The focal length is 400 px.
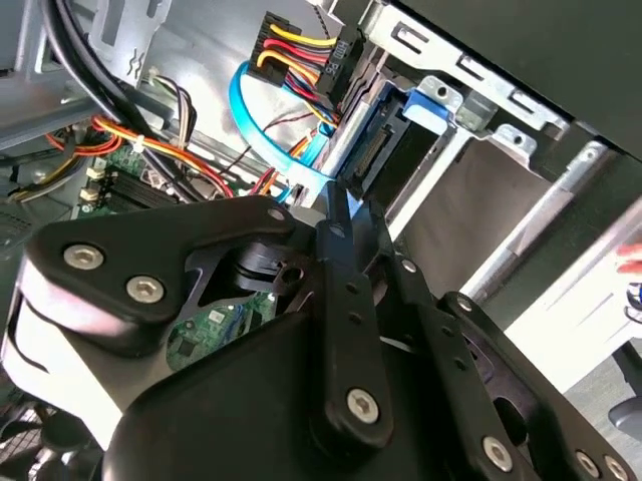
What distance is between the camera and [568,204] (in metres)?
0.151

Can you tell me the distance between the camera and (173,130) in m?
0.310

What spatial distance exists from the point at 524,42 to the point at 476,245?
0.120m

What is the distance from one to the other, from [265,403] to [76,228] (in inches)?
1.90

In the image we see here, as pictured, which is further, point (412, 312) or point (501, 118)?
point (501, 118)

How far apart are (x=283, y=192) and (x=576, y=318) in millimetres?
320

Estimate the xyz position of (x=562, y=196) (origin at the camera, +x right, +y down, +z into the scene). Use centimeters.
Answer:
(9.3, -1.6, 15.1)

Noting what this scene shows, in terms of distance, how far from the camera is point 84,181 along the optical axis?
33.1cm

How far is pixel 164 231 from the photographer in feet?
0.281

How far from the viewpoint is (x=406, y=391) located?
3.19 inches

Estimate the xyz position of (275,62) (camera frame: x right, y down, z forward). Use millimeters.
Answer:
(-17, -68, 154)

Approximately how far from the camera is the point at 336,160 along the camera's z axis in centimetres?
17.1

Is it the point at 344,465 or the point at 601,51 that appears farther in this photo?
the point at 601,51

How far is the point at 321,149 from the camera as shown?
230 millimetres

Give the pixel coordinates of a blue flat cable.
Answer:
(246, 123)

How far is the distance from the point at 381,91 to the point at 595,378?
6.125 ft

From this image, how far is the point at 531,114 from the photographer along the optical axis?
137 mm

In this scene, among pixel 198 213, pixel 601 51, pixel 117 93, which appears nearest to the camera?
pixel 198 213
